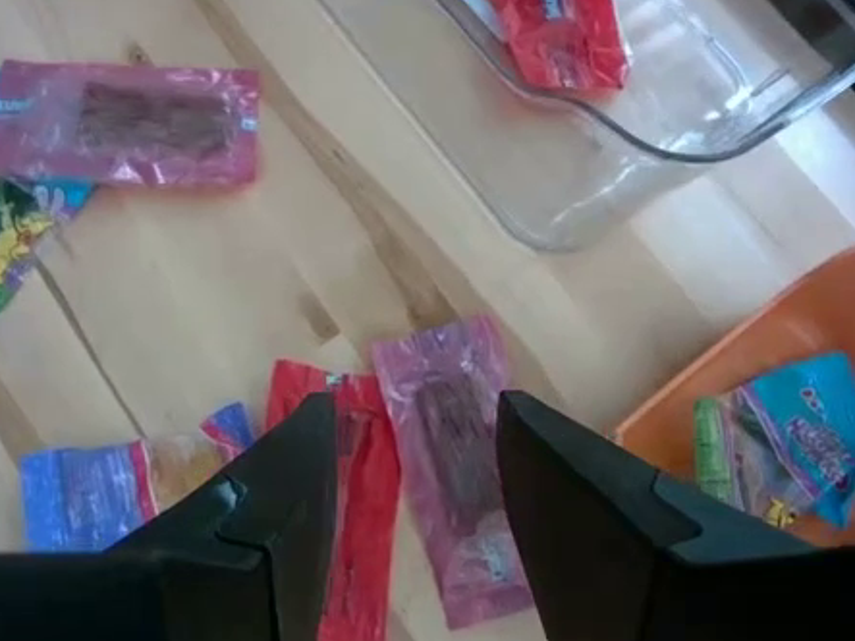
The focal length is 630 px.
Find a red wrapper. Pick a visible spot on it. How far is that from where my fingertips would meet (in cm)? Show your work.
Where the fingertips would meet: pixel (435, 428), depth ≈ 10.9 cm
Red wrapper: pixel (554, 6), depth ≈ 28.6 cm
Ahead = object depth - fingertip depth = 28.6 - 10.9 = 17.7 cm
Right of the fingertips ≈ 7.2 cm
Down from the fingertips ≈ -16.2 cm
Total distance = √(ahead² + right² + down²) = √(17.7² + 7.2² + (-16.2)²) = 25.1 cm
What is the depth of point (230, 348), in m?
0.251
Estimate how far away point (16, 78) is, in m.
0.268
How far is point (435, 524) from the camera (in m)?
0.237
